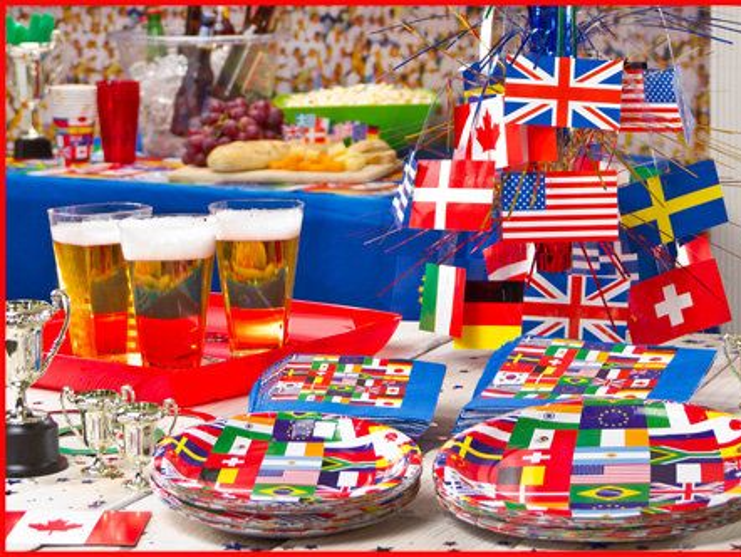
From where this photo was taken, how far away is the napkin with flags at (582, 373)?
Approximately 185.8 centimetres
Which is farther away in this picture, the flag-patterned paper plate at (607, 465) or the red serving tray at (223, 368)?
The red serving tray
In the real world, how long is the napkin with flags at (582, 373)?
Approximately 18.5 centimetres
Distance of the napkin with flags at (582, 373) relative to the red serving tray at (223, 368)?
Approximately 28.2 centimetres
